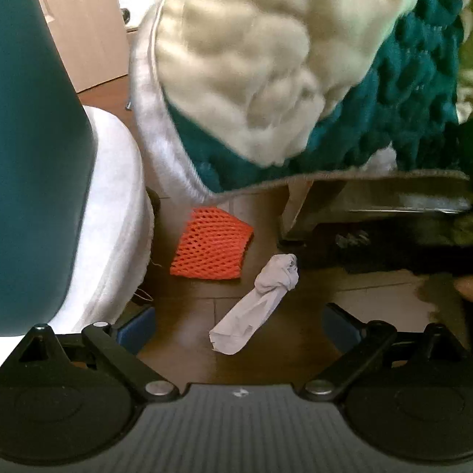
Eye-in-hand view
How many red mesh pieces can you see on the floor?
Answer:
There is one red mesh piece on the floor.
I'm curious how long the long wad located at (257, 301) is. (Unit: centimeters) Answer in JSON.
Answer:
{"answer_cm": 15.0}
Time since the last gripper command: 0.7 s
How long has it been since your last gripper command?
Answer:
It has been 0.7 s since my last gripper command.
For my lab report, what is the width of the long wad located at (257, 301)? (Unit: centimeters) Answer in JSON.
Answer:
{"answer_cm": 3.8}
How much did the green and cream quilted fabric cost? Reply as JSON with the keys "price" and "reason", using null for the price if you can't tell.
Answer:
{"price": null, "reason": "I can't tell the price from the photo."}
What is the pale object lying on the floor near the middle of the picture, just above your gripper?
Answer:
A knotted whitish cloth
